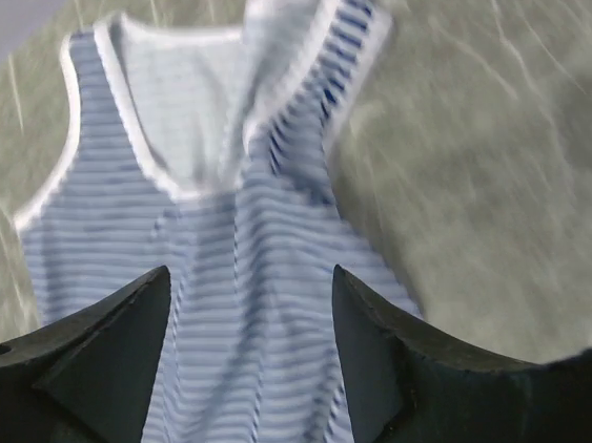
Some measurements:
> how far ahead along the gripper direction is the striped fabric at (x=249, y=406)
1.1cm
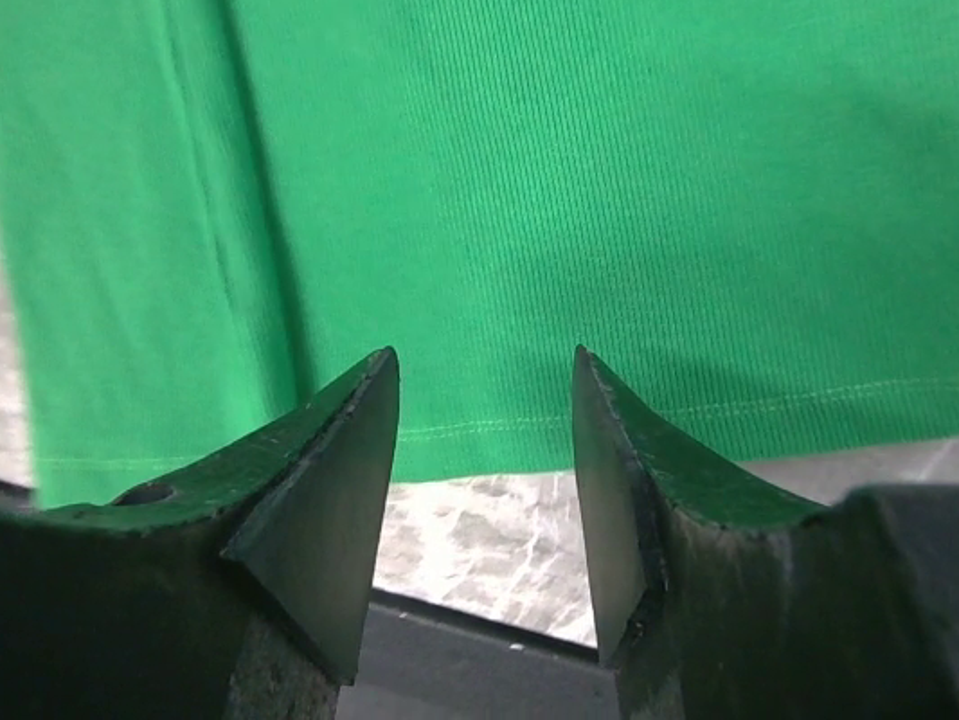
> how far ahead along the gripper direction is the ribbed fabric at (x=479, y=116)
7.4cm
